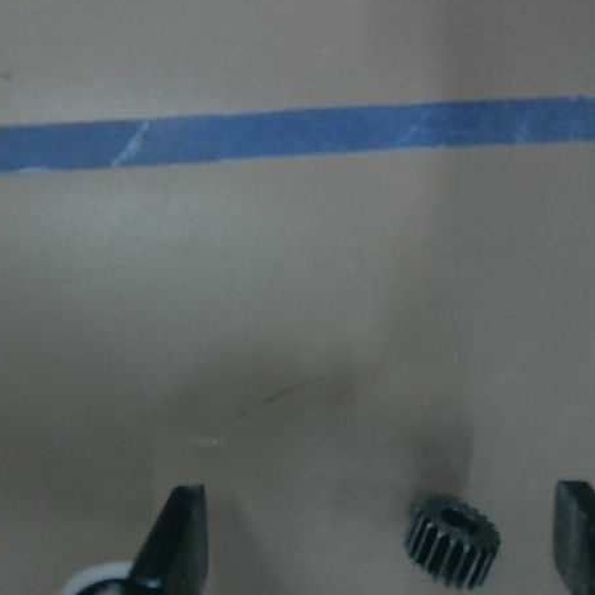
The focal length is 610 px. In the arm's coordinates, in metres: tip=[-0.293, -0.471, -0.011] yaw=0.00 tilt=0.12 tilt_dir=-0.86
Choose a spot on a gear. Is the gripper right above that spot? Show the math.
Gear: at (450, 538)
Spot straight below the gripper: (376, 499)
Error right in the picture ≈ 0.016 m
Error up in the picture ≈ -0.004 m
Picture right, in the arm's axes = (cos(yaw), sin(yaw)) = (cos(0.00), sin(0.00)) = (1.000, 0.000)
Picture up, in the arm's axes = (-sin(yaw), cos(yaw)) = (0.000, 1.000)
Move = error right × picture right + error up × picture up = 0.016 × (1.000, 0.000) + (-0.004) × (0.000, 1.000) = (0.016, -0.004) m
New position = tip + move = (-0.293, -0.471) + (0.016, -0.004) = (-0.277, -0.475) m
Length of the move = √(0.016² + (-0.004)²) = 0.016 m
Lined up (within 0.02 m)? 0.016 < 0.02, so yes
